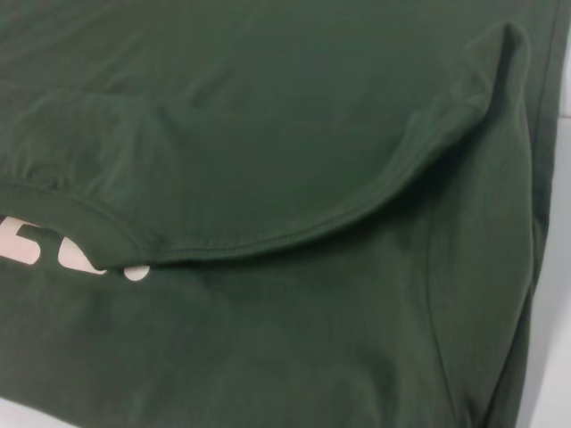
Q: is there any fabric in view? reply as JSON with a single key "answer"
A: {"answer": "yes"}
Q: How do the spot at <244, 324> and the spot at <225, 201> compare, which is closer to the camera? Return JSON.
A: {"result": "spot at <244, 324>"}
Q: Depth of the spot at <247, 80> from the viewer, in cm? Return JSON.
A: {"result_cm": 35.1}
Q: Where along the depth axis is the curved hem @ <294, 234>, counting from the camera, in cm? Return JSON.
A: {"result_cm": 26.9}
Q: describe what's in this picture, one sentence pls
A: A dark green piece of fabric, apparently a garment, lies partly folded over on a white surface, with some pale printed shapes peeking out at the left.
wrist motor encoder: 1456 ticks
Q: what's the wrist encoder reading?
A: The wrist motor encoder reads 1456 ticks.
